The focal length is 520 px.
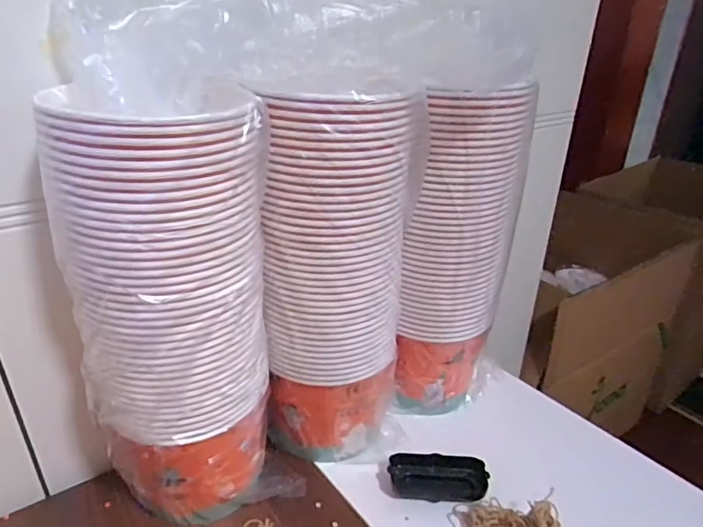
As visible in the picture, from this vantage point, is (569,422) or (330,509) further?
(569,422)

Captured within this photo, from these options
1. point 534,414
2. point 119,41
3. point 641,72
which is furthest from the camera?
point 641,72

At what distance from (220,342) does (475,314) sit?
323 millimetres

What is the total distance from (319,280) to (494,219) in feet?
0.692

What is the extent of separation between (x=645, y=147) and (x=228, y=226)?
2162 mm

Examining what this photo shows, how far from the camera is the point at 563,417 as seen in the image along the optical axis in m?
0.737

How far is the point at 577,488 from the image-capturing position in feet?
2.463

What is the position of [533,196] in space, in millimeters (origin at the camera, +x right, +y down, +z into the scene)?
(344, -125, 988)

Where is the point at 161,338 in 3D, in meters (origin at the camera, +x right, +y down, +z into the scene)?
(-0.155, 0.061, 0.415)

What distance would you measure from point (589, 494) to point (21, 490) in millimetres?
733

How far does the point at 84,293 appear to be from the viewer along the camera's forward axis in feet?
1.352

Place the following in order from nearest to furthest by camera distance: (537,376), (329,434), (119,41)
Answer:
(119,41)
(329,434)
(537,376)

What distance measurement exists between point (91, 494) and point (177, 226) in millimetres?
381

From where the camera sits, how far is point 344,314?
0.510 meters

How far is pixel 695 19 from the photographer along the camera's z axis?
187.7 centimetres

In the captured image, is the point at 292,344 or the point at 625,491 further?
the point at 625,491

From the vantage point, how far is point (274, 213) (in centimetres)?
46.9

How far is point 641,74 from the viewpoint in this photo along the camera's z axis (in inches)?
64.67

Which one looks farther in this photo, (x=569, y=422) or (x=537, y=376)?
(x=537, y=376)

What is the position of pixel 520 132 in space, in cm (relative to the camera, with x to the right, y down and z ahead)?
(18.0, -13.8, 55.7)

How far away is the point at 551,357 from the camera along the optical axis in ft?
3.714

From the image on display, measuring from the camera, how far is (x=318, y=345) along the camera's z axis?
0.527 metres

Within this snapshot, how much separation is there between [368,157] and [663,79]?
6.753 feet
